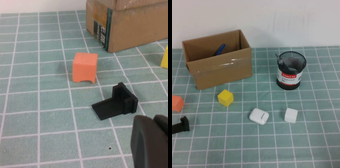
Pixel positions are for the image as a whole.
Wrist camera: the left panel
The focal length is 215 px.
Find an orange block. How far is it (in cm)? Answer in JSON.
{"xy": [85, 67], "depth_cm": 33.0}
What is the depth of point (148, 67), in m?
0.377
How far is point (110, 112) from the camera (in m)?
0.297
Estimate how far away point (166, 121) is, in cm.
10.0
